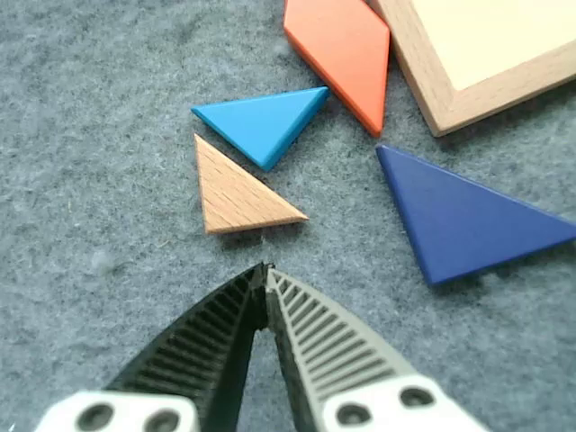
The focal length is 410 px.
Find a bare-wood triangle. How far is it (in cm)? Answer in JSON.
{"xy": [236, 193], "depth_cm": 13.3}
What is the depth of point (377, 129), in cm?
12.9
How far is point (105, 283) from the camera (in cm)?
14.8
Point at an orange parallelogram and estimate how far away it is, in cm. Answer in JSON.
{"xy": [342, 49], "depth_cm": 13.2}
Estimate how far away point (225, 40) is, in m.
0.15
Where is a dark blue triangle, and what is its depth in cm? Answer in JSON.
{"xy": [468, 220], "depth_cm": 12.2}
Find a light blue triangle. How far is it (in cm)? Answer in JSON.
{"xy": [262, 121], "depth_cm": 13.4}
